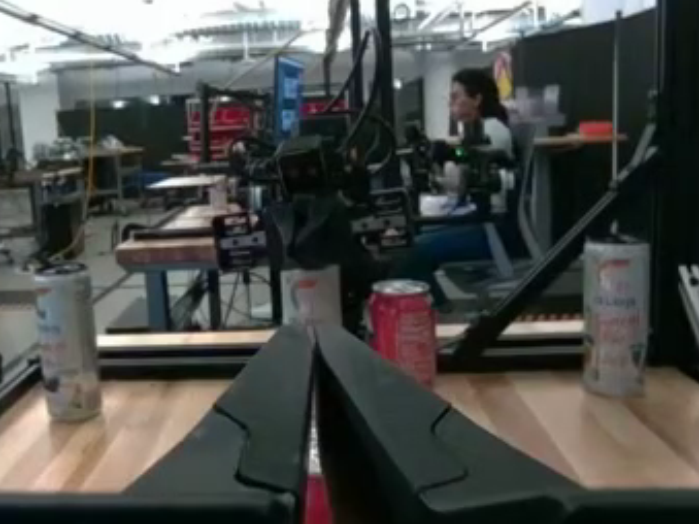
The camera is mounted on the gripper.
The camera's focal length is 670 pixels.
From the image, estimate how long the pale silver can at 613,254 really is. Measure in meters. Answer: 0.156
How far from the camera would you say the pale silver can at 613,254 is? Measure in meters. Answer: 0.633
